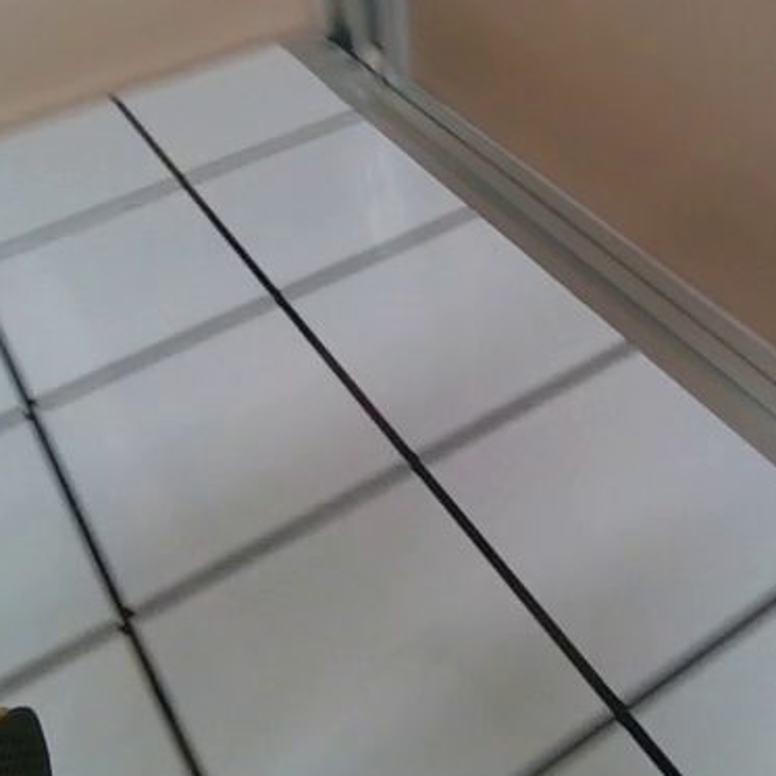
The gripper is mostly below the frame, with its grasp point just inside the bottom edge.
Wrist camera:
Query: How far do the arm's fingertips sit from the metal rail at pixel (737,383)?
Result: The metal rail at pixel (737,383) lies roughly 227 millimetres from the fingertips.
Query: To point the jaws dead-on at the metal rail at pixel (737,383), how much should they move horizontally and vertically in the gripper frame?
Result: In gripper coordinates, pointing the fingers straight at the metal rail at pixel (737,383) calls for a shift of 106 millimetres right and 35 millimetres down.
